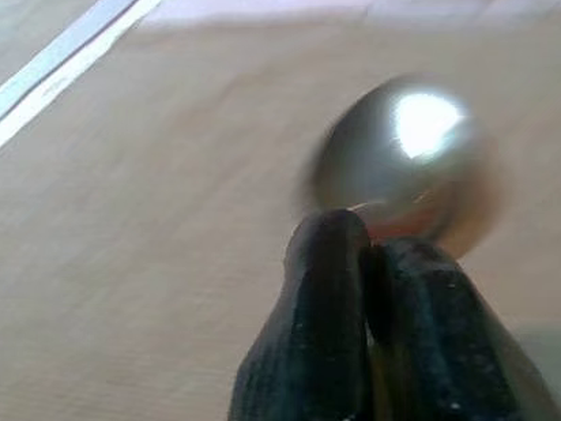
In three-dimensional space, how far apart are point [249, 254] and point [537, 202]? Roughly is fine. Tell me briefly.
About 3 inches apart.
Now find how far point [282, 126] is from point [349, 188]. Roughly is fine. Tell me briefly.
Somewhere around 2 inches.
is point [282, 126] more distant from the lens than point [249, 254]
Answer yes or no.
yes
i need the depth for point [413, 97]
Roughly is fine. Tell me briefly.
7 inches, roughly.
